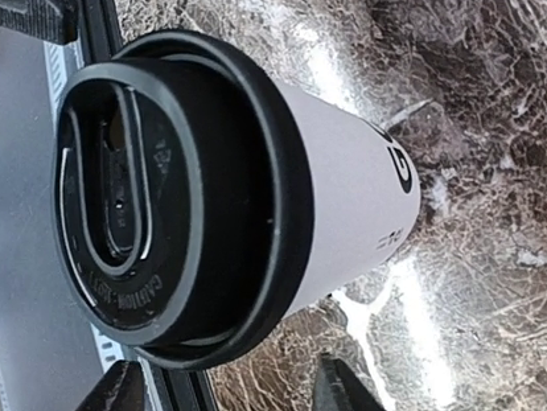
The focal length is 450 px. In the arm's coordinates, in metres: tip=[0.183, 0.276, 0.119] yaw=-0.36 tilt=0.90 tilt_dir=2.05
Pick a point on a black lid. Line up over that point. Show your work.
Black lid: pixel (184, 193)
Going straight down, the gripper lands at: (408, 295)
Offset right in the picture ≈ 0.000 m
Offset up in the picture ≈ 0.043 m
Picture right, in the arm's axes = (cos(yaw), sin(yaw)) = (cos(-0.36), sin(-0.36)) = (0.936, -0.352)
Picture up, in the arm's axes = (-sin(yaw), cos(yaw)) = (0.352, 0.936)
Move = offset right × picture right + offset up × picture up = 0.000 × (0.936, -0.352) + 0.043 × (0.352, 0.936) = (0.015, 0.040) m
Goal = tip + move = (0.183, 0.276) + (0.015, 0.040) = (0.198, 0.316) m
Length of the move = √(0.015² + 0.040²) = 0.043 m
Lined up to begin with (within 0.02 m)? 0.043 ≥ 0.02, so no
